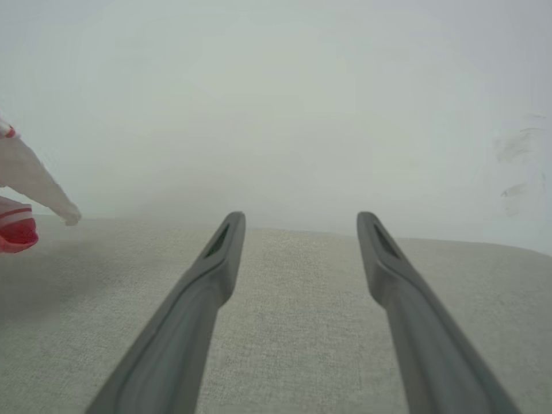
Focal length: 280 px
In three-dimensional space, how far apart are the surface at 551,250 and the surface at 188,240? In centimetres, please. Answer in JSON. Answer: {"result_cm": 73.0}
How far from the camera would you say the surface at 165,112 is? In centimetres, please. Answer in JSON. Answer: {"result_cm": 58.6}
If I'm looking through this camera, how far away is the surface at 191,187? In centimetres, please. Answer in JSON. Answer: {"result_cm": 64.3}
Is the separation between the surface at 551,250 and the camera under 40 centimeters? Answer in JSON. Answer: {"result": false}
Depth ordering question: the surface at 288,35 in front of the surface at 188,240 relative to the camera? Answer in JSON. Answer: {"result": false}
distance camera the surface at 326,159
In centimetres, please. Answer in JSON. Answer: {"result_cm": 56.1}
